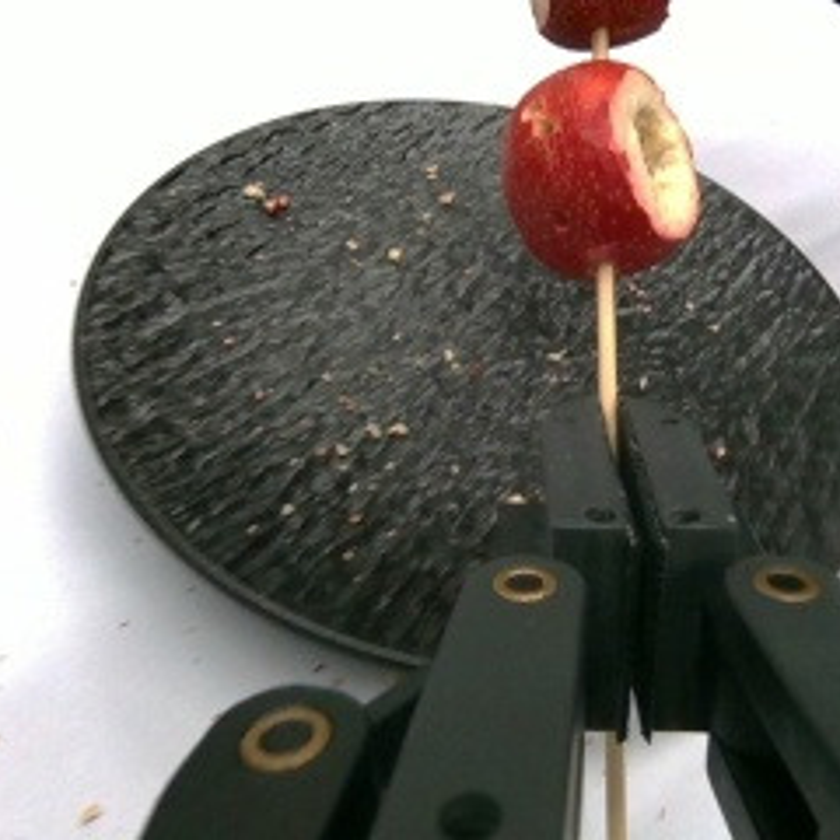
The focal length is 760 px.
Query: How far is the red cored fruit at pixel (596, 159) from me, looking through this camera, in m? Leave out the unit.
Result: 0.097
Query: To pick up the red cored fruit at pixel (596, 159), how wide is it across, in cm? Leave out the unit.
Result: 2.5
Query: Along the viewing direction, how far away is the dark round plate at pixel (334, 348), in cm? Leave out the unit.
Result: 19.8
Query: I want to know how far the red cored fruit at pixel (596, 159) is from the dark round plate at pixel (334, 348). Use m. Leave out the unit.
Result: 0.118
